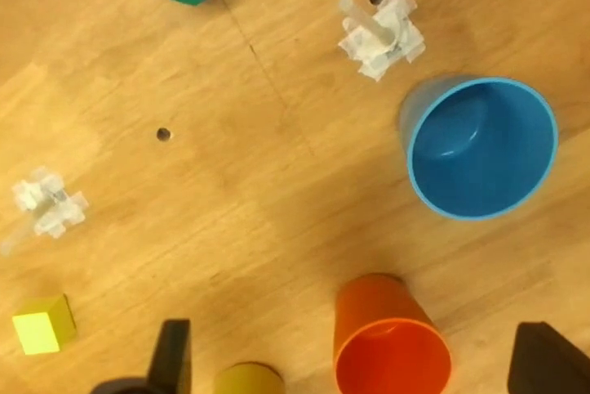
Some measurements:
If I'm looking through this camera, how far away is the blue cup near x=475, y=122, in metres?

0.39 m

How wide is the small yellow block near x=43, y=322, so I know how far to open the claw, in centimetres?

4 cm

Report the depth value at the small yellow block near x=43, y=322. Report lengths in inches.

18 in

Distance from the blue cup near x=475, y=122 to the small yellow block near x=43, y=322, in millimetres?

332 mm

